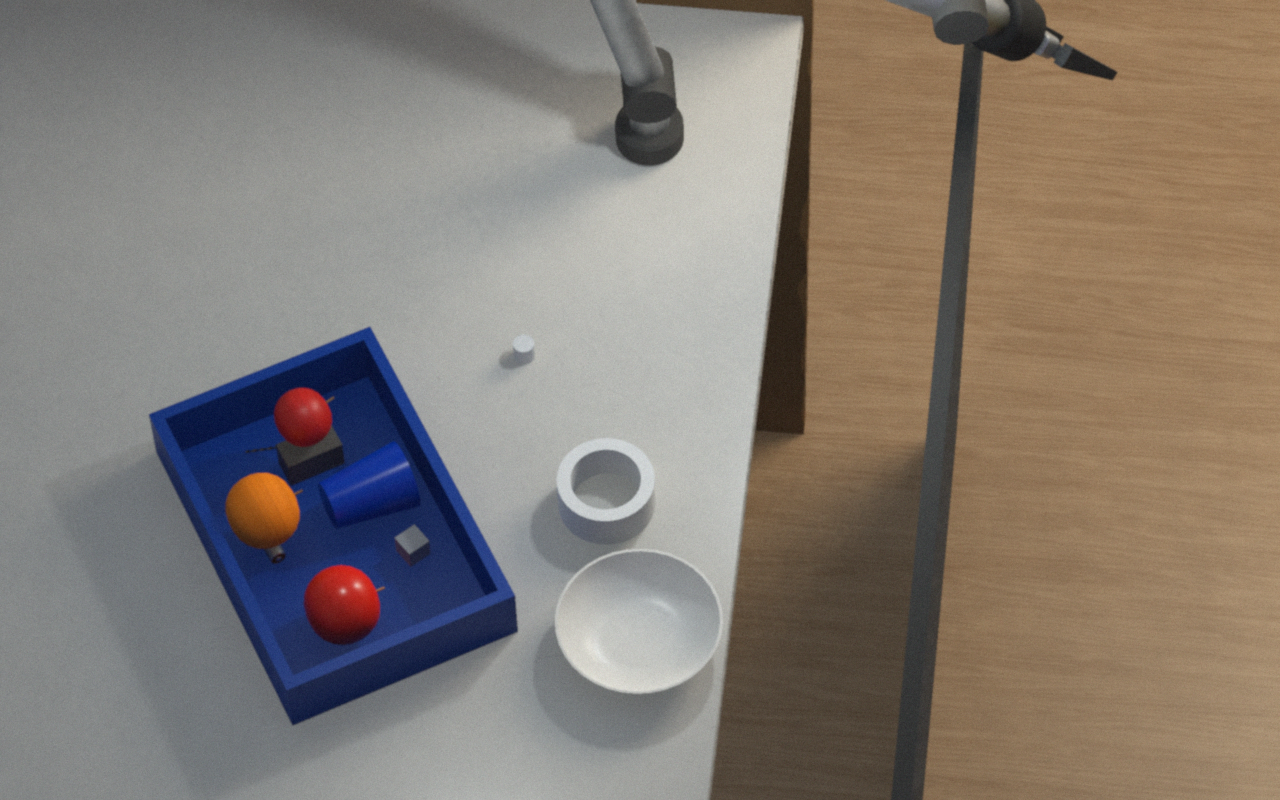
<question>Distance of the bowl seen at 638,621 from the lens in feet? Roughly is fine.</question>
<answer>Approximately 16ft.</answer>
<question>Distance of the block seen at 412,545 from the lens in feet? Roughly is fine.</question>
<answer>Approximately 16ft.</answer>
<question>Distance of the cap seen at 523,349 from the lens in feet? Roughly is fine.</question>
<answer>Approximately 17ft.</answer>
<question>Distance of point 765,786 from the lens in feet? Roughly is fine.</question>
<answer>Approximately 19ft.</answer>
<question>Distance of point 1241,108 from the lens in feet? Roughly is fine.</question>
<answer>Approximately 21ft.</answer>
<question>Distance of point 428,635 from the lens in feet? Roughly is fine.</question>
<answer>Approximately 16ft.</answer>
